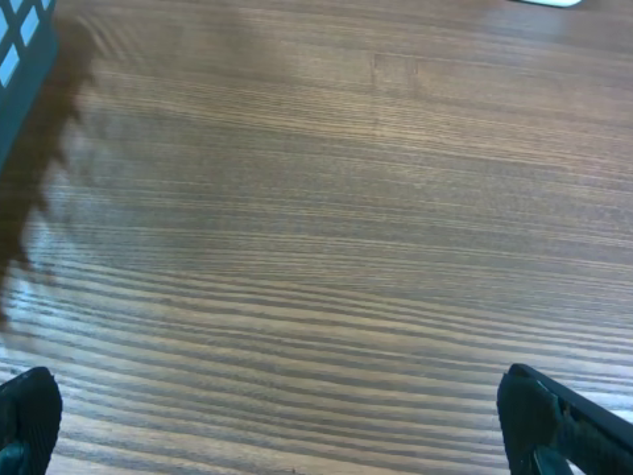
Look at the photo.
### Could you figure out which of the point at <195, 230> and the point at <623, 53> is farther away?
the point at <623, 53>

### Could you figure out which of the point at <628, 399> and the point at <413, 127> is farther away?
the point at <413, 127>

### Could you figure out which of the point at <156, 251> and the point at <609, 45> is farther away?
the point at <609, 45>

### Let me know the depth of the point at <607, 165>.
351 mm

